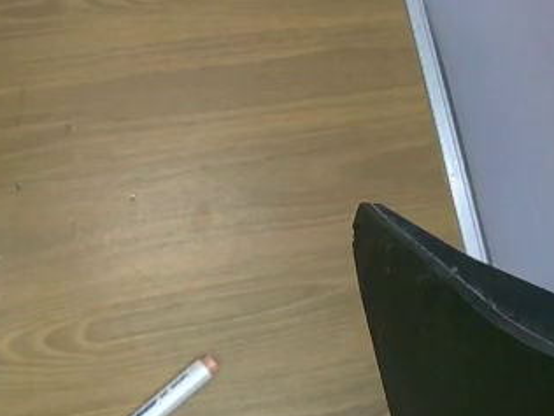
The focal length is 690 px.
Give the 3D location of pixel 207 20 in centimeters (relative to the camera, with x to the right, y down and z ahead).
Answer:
(-4.7, -12.7, 45.6)

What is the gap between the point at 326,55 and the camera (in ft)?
1.55

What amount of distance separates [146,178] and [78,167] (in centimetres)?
4.3

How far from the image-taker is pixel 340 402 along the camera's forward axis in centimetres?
44.0

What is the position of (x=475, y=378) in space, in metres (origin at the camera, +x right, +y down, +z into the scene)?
(0.025, 0.021, 0.095)

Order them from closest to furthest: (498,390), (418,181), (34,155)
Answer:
(498,390) < (34,155) < (418,181)

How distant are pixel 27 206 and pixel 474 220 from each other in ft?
0.96

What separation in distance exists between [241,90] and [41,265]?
170 millimetres

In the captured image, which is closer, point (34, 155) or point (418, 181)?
point (34, 155)

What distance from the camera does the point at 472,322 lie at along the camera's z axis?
3.74 inches

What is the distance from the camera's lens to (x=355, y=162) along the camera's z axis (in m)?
0.47

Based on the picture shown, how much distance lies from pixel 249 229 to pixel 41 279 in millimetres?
132

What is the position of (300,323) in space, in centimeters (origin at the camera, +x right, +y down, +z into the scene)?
(1.3, 7.0, 44.1)

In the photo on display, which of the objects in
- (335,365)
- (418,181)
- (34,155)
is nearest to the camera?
(34,155)

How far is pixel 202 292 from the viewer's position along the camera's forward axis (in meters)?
0.43

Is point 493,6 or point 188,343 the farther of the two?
point 493,6

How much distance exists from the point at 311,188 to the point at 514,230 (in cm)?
15.1

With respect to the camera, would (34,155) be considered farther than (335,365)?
No

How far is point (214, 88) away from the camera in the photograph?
1.477ft

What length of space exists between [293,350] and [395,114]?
0.559 ft

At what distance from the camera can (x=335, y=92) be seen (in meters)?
0.47

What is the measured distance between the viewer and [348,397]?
1.447 ft

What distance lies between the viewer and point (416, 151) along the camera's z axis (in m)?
0.48
